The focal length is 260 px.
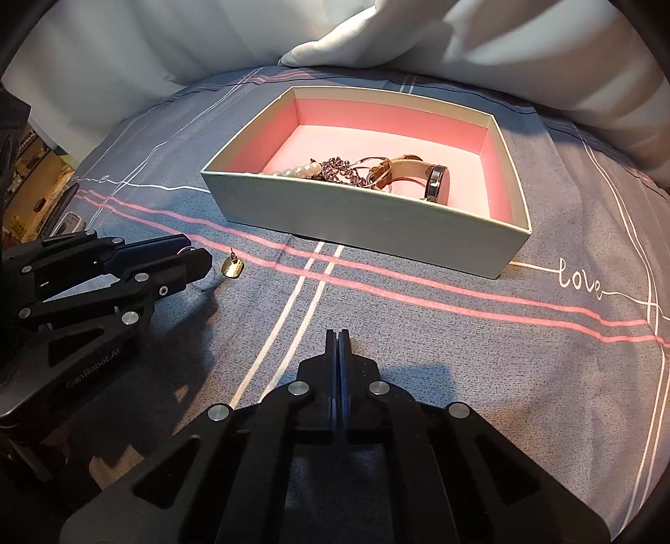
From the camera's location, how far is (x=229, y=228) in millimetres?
175

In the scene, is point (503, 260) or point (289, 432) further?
point (503, 260)

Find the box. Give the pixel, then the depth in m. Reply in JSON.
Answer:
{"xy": [356, 209], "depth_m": 0.132}

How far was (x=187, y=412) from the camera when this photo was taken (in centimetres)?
10.8

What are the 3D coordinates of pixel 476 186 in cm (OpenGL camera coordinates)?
(11.9, 7.1, -18.5)

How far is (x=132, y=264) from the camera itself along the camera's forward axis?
113 millimetres

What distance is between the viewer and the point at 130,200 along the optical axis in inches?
8.69

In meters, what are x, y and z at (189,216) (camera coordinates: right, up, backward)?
(-0.119, 0.045, -0.185)

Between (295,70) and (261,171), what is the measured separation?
1.015 ft

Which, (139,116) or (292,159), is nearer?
(292,159)

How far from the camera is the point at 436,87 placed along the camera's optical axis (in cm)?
28.2

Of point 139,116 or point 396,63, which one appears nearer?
point 396,63

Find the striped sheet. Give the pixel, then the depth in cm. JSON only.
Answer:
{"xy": [461, 356], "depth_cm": 11.8}

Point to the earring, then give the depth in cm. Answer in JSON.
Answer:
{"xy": [231, 268], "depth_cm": 15.6}

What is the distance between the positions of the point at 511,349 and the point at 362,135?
0.726 ft

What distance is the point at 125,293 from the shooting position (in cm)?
7.9

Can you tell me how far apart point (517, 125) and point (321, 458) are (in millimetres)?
389

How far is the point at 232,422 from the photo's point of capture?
6.3 centimetres

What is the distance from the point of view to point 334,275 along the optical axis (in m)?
0.15

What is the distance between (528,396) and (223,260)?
203 millimetres
